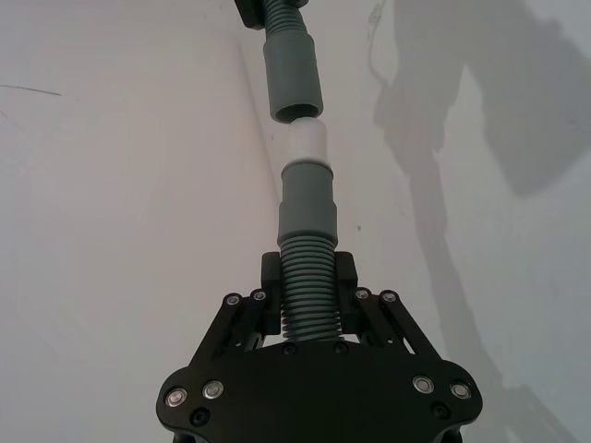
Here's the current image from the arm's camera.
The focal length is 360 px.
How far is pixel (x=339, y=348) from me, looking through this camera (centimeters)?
10.0 centimeters
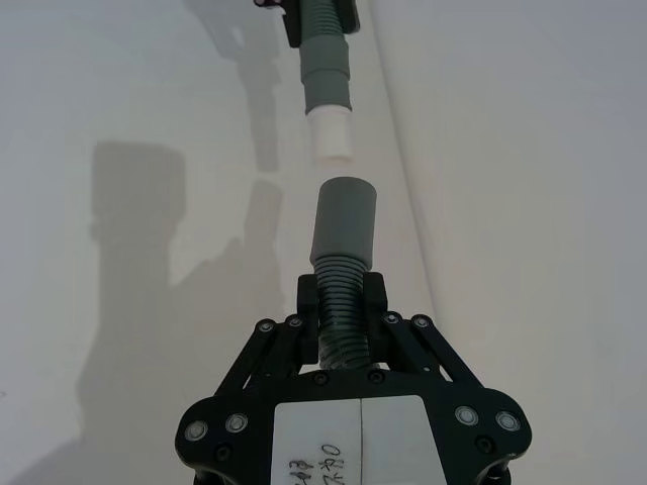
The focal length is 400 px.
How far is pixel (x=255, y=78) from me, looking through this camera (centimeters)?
30.3 centimeters
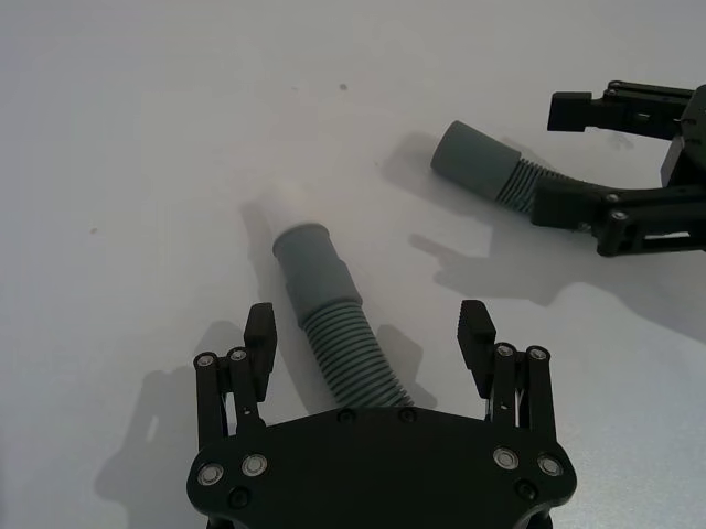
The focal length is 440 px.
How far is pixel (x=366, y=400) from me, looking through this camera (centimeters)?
14.6 centimeters
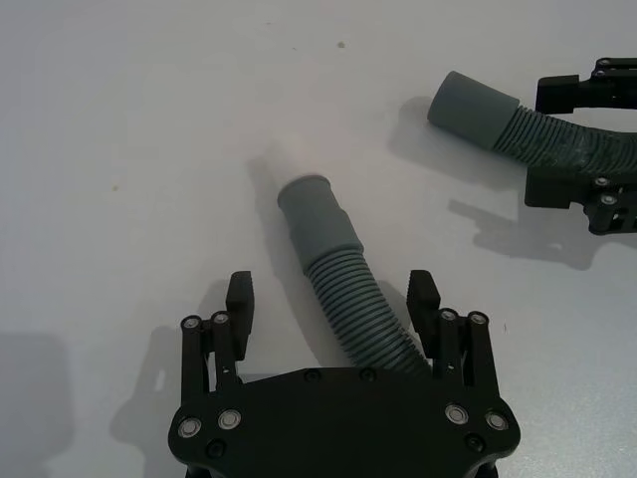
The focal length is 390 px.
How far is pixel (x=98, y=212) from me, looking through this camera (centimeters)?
14.2 centimeters
